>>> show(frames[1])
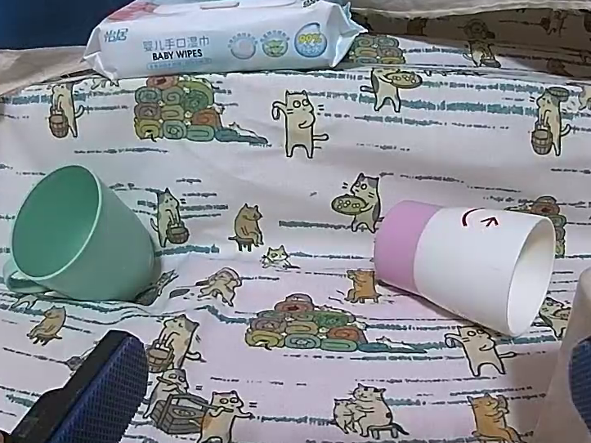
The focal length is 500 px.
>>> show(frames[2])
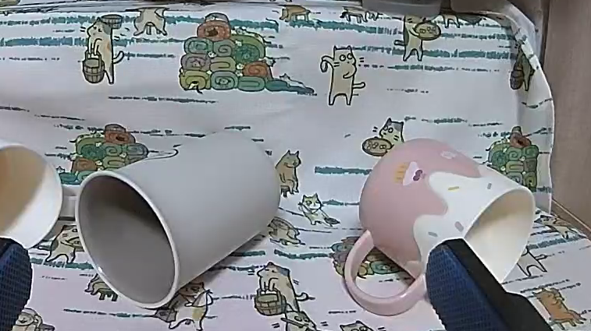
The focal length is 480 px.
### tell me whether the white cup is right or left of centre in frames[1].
Right

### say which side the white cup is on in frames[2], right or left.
Left

